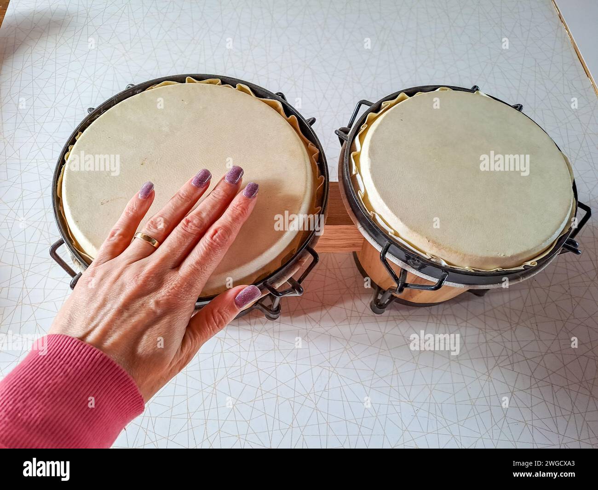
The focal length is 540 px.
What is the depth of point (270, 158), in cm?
39.8
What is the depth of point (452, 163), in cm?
41.2
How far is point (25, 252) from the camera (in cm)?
53.8
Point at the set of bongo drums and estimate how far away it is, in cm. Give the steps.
Position in the image: (385, 199)
Endpoints: (59, 162), (590, 212)
Span in pixels = √((590 - 59)² + (212 - 162)²) = 533 px
Physical span ≈ 39.5 cm
Depth = focal length · physical span / span in pixels = 540 · 39.5 / 533 = 40.0 cm
